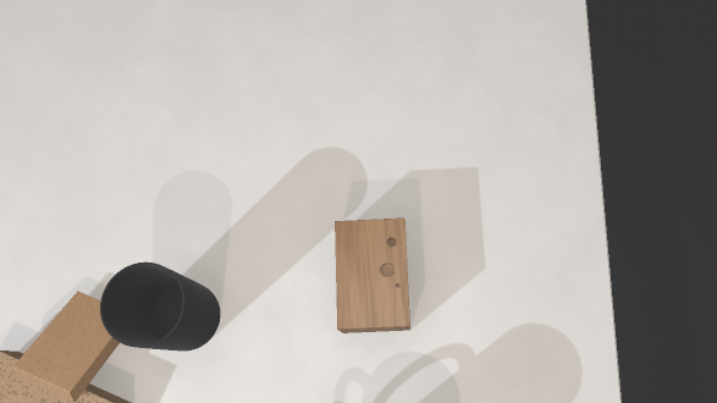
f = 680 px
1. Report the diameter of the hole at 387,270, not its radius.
around 0.6 in
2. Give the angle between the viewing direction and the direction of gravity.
around 15°
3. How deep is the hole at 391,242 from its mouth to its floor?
around 0.3 in
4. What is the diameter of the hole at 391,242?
around 0.4 in
